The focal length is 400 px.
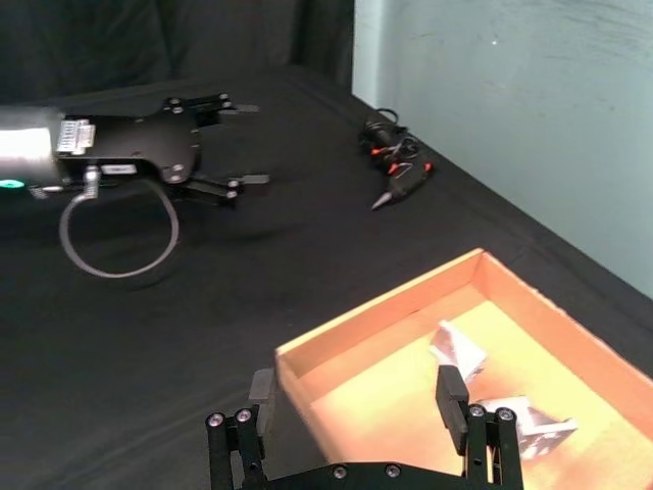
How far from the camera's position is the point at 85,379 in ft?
0.944

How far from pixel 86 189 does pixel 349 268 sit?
0.741 feet

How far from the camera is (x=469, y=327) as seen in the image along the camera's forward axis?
0.337 metres

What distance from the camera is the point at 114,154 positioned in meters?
0.296

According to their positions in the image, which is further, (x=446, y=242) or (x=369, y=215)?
(x=369, y=215)

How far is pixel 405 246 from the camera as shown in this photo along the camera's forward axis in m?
0.409

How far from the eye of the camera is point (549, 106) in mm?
676

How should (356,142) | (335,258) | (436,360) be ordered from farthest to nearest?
(356,142), (335,258), (436,360)

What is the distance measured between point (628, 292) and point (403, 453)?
0.276m

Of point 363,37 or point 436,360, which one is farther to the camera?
point 363,37

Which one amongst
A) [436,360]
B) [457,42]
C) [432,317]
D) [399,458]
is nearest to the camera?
[399,458]

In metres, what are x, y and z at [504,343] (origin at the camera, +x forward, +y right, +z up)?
(0.327, 0.146, -0.080)

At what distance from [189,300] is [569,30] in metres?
0.676

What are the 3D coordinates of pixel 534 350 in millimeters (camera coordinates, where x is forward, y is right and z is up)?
(322, 168, -85)

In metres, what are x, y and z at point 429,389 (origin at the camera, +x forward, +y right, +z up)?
(0.293, 0.076, -0.105)

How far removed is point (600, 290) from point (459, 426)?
323mm

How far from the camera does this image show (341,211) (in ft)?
1.461

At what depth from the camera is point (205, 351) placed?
0.309 metres

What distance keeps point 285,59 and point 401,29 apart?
0.312 meters

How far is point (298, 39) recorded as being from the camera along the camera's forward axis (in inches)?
32.06

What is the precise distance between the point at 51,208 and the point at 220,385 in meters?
0.292

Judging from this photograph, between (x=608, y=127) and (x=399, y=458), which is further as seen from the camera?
(x=608, y=127)

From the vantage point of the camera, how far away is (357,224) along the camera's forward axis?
43.2 cm
